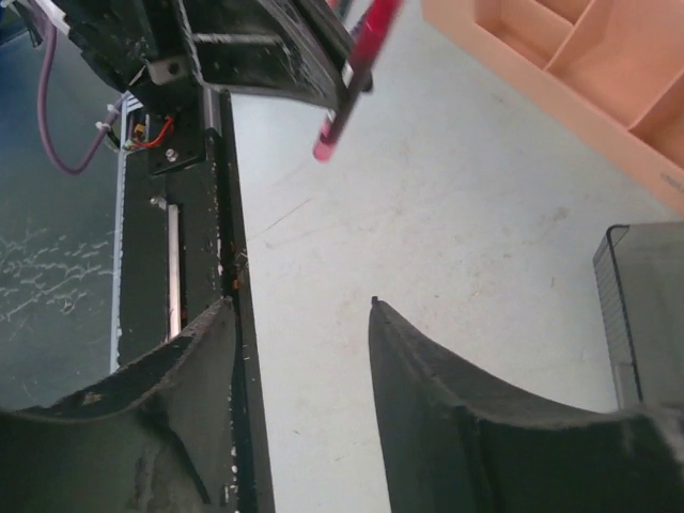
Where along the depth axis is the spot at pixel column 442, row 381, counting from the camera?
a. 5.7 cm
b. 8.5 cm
b
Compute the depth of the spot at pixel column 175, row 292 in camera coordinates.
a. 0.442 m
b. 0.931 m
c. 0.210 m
a
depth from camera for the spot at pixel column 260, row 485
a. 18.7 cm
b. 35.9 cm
b
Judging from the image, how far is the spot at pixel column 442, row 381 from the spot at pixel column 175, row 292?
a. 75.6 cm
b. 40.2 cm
b
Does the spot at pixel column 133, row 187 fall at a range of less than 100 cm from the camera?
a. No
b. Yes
b
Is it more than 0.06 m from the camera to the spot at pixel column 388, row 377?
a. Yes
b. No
a
